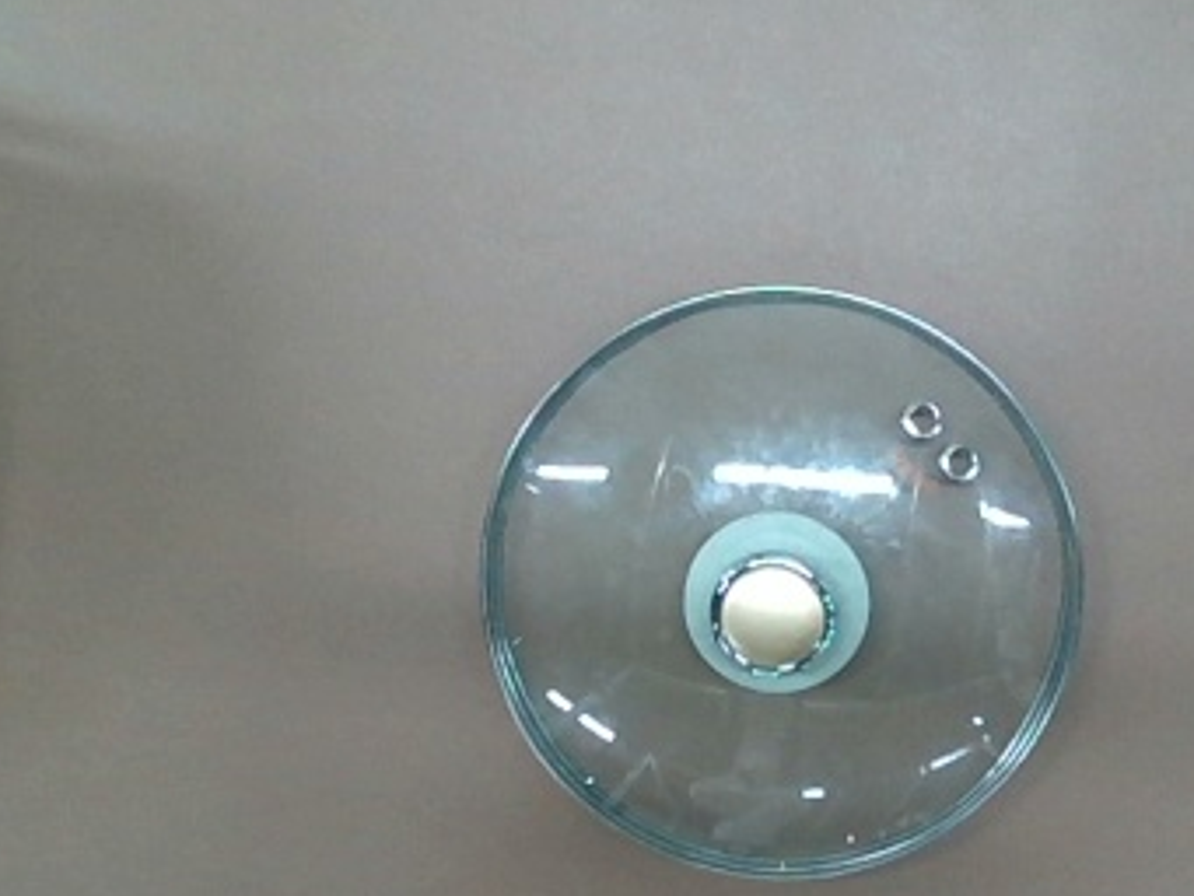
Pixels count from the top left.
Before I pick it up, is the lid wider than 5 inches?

Yes.

